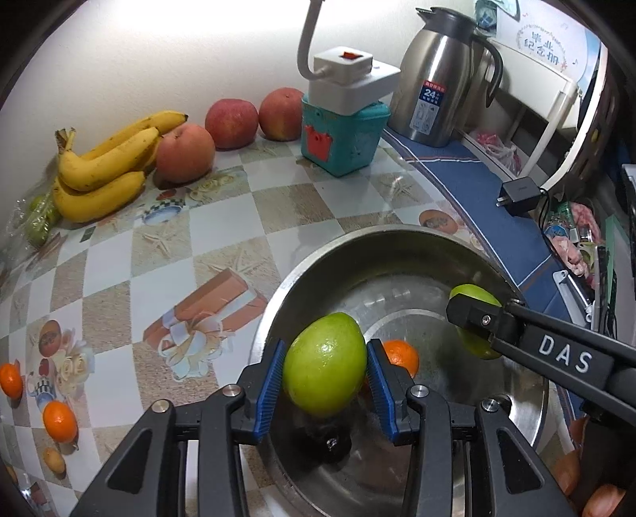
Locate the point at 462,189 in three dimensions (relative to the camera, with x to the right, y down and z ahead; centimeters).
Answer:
(20.1, -12.9, 29.1)

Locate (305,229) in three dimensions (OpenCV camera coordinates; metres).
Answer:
(-0.015, -0.045, 0.213)

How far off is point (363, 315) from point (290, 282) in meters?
0.063

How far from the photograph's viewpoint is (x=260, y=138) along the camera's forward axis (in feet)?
0.987

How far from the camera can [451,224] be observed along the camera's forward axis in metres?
0.245

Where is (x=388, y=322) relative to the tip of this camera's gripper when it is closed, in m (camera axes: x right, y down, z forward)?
(0.050, -0.003, 0.048)

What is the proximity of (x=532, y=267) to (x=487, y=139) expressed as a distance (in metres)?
0.352

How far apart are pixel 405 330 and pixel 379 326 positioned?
0.069 ft

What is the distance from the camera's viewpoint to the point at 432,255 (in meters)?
0.192

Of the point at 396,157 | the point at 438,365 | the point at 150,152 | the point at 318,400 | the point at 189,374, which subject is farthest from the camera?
the point at 396,157

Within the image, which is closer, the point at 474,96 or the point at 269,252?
the point at 269,252

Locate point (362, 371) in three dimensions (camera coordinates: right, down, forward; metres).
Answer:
(0.018, 0.041, 0.105)

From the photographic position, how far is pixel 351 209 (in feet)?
0.773

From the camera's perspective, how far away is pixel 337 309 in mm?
177

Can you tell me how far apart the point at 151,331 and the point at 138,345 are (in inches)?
0.65

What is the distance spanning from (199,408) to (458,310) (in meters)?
0.139

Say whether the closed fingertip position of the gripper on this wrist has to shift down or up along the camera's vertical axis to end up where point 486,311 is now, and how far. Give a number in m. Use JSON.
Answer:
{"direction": "up", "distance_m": 0.019}

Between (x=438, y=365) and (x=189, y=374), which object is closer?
(x=189, y=374)

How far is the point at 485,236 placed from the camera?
24.7 centimetres

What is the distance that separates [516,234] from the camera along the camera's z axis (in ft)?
0.865

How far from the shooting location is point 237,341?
0.522ft

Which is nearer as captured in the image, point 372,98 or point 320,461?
point 320,461

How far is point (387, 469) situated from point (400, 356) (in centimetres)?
8.3

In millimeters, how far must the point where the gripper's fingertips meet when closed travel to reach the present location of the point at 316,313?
39

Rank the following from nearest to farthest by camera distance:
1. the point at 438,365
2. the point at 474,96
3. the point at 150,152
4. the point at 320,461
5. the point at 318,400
the point at 318,400 → the point at 320,461 → the point at 438,365 → the point at 150,152 → the point at 474,96

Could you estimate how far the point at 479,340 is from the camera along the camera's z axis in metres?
0.118

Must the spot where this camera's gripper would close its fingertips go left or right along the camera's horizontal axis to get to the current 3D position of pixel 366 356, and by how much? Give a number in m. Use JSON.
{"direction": "right", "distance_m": 0.021}
